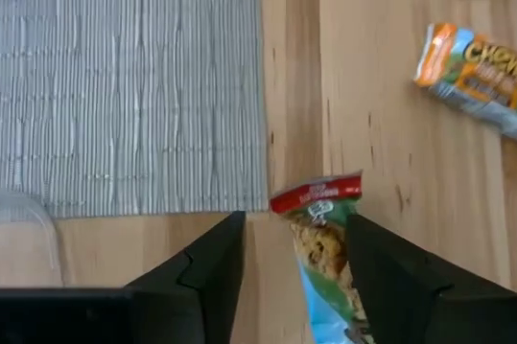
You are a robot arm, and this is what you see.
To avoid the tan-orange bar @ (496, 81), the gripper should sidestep left.
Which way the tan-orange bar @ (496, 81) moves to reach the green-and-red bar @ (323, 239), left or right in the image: left.
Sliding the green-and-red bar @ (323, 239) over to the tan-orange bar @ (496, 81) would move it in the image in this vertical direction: up.
